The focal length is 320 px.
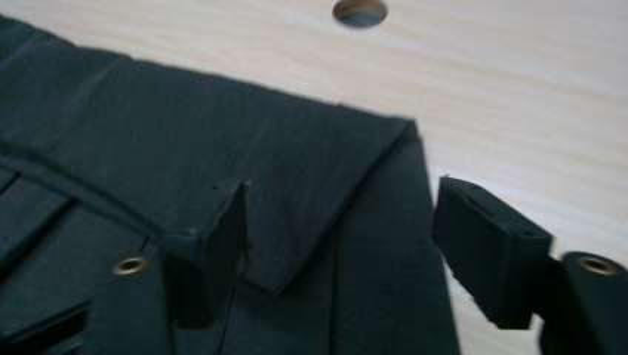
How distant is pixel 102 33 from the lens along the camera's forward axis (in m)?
0.303

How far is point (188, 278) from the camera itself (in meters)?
0.070

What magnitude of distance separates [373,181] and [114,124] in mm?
185

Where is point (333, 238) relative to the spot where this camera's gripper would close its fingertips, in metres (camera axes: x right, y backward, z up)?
(0.003, -0.076, -0.030)

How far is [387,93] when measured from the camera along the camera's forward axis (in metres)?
0.244

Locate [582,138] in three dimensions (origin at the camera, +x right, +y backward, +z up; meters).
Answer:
(0.180, -0.213, 0.026)

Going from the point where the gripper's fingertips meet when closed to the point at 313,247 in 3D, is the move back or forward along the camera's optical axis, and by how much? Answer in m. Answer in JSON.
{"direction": "forward", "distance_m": 0.067}

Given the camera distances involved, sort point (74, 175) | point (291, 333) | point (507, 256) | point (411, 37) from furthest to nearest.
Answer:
1. point (411, 37)
2. point (74, 175)
3. point (291, 333)
4. point (507, 256)

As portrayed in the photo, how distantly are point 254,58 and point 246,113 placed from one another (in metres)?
0.078

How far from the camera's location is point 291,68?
26.3 cm

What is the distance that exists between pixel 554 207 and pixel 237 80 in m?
0.222

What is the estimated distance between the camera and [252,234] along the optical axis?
183 millimetres

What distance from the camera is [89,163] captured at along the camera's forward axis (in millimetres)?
215

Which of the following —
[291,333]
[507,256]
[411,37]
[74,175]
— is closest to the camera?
[507,256]

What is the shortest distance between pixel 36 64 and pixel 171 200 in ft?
0.592

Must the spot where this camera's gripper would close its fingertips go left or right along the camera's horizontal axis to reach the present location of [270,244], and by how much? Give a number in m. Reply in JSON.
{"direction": "left", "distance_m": 0.033}

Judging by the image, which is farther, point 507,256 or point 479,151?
point 479,151

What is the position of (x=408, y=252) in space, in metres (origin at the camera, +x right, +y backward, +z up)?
(0.054, -0.183, -0.043)

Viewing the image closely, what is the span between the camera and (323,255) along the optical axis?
0.603 ft

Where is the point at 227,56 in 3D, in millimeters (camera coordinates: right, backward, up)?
(-74, -275, 103)

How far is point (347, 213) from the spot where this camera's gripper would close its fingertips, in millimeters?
85

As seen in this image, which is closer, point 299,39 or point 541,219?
point 541,219

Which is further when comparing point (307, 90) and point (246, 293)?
point (307, 90)

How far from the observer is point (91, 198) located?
20.7cm

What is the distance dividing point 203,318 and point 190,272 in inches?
0.47

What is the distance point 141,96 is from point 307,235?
16.2 cm

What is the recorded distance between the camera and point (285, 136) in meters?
0.207
